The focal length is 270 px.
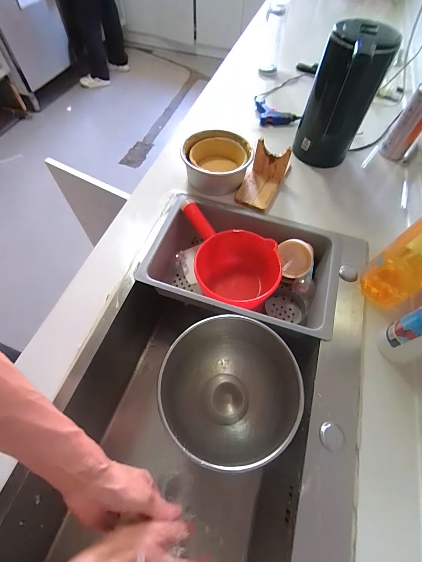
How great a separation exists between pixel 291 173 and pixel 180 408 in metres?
0.648

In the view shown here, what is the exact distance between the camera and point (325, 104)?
60.8 centimetres

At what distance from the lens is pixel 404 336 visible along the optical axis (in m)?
0.410

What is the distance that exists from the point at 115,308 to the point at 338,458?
0.427 metres

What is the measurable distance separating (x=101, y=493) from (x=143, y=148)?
209.3 cm

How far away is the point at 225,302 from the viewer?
49.8cm

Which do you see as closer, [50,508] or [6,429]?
[6,429]

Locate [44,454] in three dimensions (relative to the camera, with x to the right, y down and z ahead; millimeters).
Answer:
(-182, 191, 294)

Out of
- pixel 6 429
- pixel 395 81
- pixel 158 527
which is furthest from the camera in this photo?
pixel 395 81

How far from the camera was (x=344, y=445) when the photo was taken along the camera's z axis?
394 millimetres

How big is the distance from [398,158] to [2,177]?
2.310 m

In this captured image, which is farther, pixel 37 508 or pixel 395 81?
pixel 395 81

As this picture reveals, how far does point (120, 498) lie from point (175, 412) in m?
0.252

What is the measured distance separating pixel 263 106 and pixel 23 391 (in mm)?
907

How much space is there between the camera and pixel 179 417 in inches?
22.41

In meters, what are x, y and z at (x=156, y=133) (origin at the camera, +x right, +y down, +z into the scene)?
(-0.412, -1.119, 2.034)

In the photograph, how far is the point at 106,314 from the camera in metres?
0.483

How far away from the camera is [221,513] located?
1.733ft

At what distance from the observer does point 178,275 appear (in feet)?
2.047

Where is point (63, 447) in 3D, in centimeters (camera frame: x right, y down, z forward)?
(-16.7, 18.8, 30.2)

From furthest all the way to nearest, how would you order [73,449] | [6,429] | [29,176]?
1. [29,176]
2. [73,449]
3. [6,429]

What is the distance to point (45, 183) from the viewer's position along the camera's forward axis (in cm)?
198.4

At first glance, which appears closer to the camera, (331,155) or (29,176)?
(331,155)
